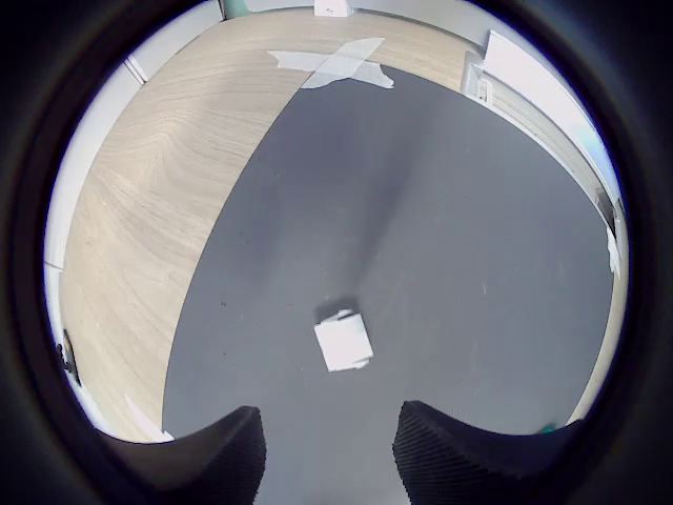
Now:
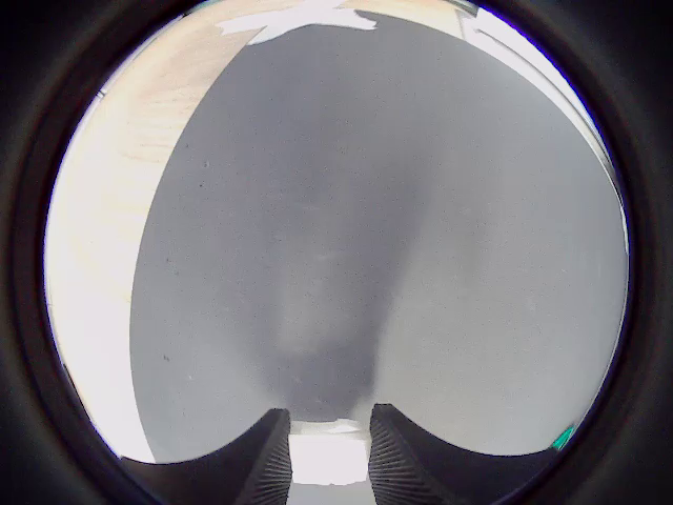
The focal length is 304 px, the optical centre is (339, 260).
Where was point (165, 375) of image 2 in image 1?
[216, 317]
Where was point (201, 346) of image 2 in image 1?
[255, 292]
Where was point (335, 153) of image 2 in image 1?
[358, 181]
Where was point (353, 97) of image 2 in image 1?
[373, 146]
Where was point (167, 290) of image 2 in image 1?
[236, 254]
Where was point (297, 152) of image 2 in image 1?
[335, 178]
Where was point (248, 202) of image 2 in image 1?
[303, 204]
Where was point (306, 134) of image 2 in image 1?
[342, 167]
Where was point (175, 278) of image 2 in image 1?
[244, 246]
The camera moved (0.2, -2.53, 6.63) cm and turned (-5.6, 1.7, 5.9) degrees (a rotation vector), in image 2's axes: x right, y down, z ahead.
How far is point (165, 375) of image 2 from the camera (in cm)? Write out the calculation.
Match in image 1: (216, 317)
Lens distortion: too large to triangulate
Estimated depth ≈ 9.7 cm
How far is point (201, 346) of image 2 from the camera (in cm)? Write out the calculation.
Match in image 1: (255, 292)
Lens distortion: too large to triangulate
Estimated depth ≈ 9.7 cm
